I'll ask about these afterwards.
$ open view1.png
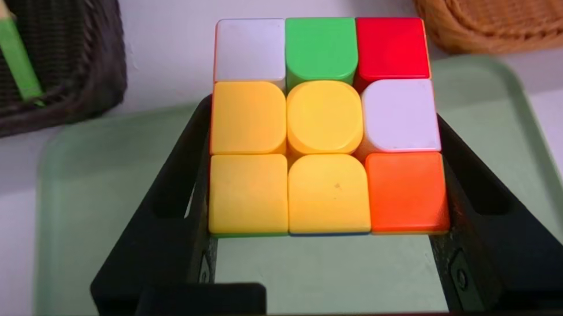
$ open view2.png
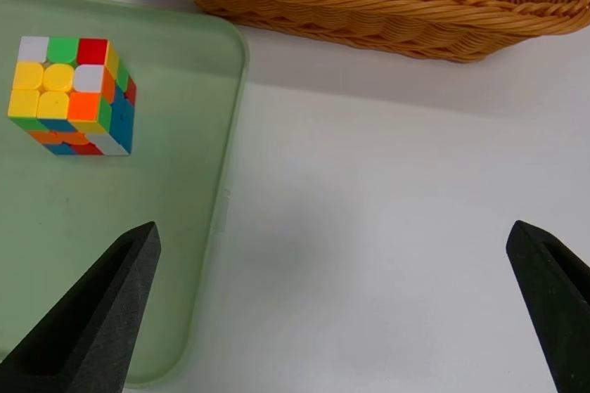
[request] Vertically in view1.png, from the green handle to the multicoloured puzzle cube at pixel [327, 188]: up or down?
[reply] down
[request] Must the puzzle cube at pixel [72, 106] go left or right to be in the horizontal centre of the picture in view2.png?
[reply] right
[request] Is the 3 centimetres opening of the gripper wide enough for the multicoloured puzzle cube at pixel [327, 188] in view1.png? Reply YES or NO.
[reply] NO
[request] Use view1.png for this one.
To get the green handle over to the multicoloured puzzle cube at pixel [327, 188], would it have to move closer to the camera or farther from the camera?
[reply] closer
